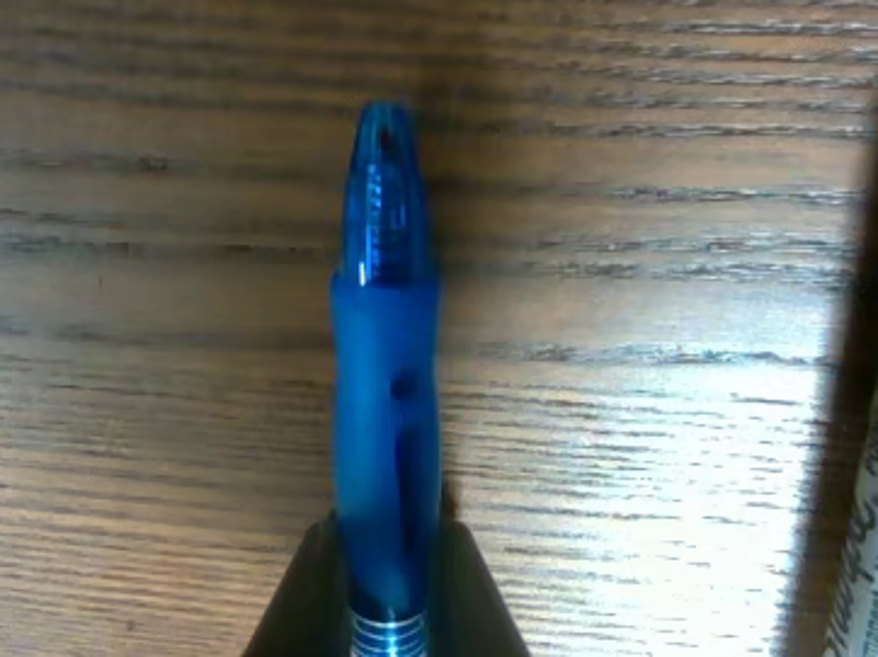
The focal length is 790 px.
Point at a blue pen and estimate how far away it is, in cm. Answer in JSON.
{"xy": [386, 275], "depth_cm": 7.6}
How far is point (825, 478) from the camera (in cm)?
9.2
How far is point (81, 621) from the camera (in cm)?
10.9
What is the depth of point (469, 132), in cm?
8.1
